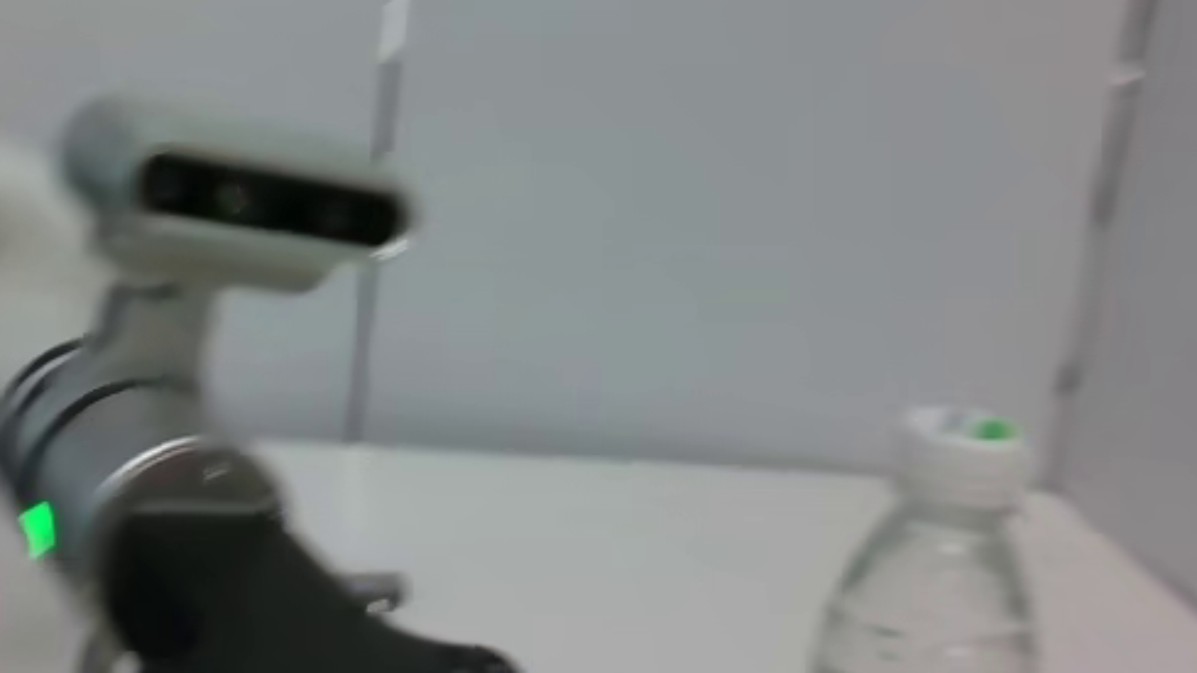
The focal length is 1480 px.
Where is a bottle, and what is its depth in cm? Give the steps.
Position in the image: (928, 632)
Edge pixels: (838, 588), (1024, 588)
Apparent size = 1024 − 838 = 186 px
Actual size ≈ 4.7 cm
Depth = focal length × actual size ÷ apparent size = 1480 × 4.7 ÷ 186 = 37.4 cm
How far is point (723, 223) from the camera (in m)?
0.825
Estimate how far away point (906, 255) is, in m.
0.834
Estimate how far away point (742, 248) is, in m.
0.829
